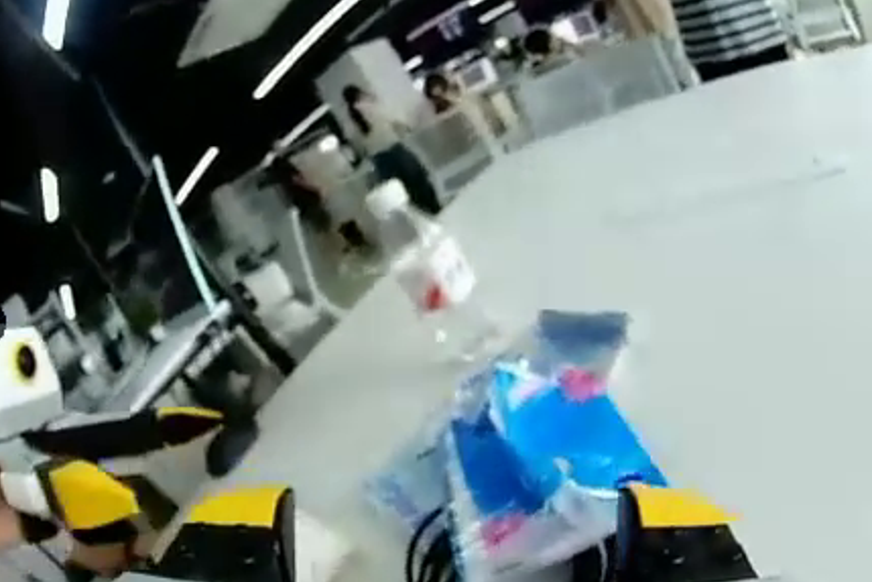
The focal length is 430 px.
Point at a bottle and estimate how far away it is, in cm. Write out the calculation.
Location: (433, 273)
Edges: (403, 286), (461, 252)
Span in the image = sqrt((461 - 403)^2 + (286 - 252)^2) = 67 px
Physical span ≈ 5.7 cm
Distance = focal length * physical span / span in the image = 430 * 5.7 / 67 = 36.6 cm
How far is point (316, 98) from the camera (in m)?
4.569
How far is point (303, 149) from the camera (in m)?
4.499
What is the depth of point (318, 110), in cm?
460.2
